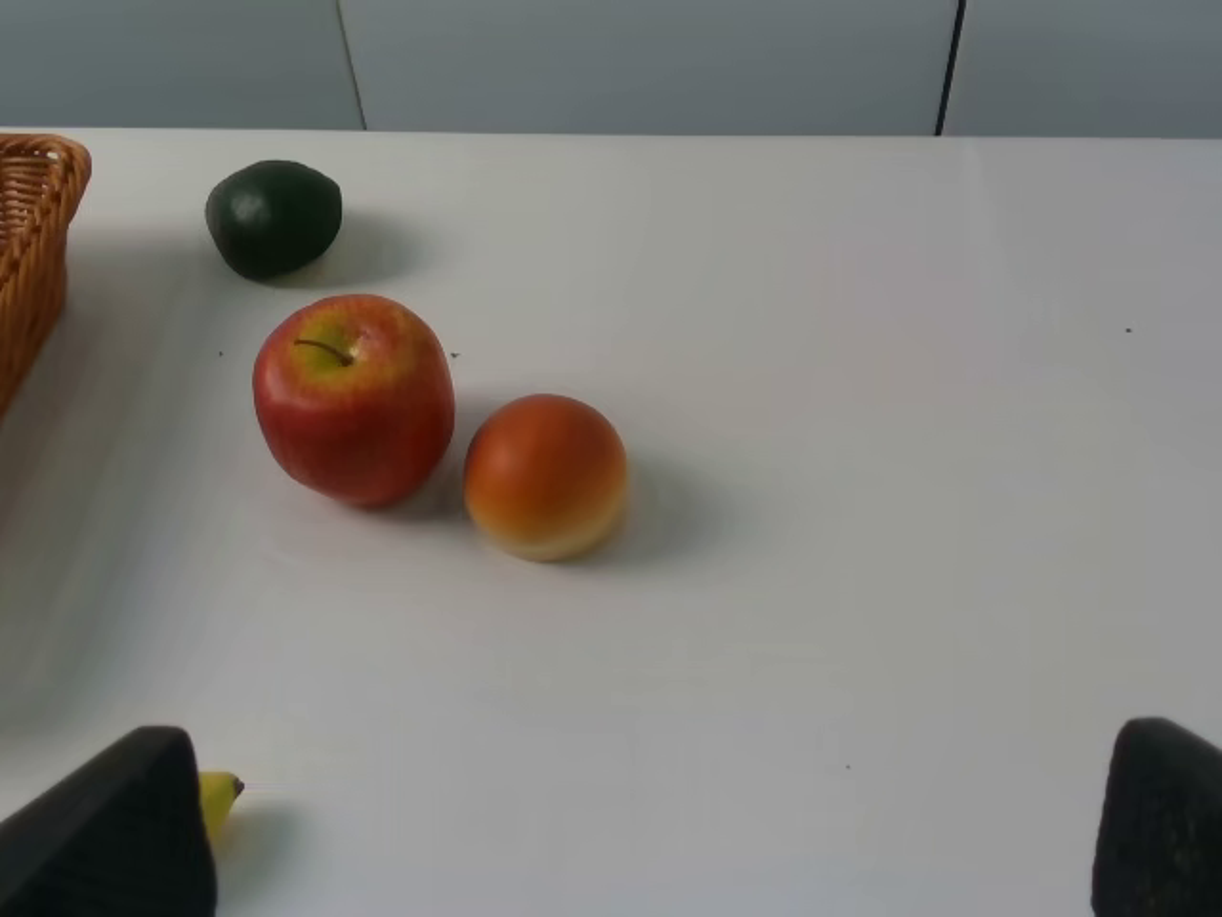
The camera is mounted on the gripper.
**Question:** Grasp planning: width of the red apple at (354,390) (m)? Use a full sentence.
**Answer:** The span of the red apple at (354,390) from edge to edge is 0.076 m.

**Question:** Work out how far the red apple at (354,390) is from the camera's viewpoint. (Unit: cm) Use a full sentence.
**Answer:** From the viewpoint of this photo, the red apple at (354,390) is 44.2 cm away.

